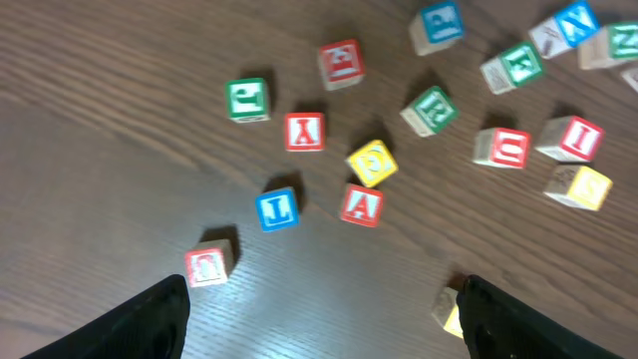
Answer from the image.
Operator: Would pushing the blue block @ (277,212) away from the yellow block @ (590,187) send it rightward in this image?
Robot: no
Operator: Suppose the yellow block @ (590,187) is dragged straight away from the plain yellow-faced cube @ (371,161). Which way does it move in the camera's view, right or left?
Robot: right
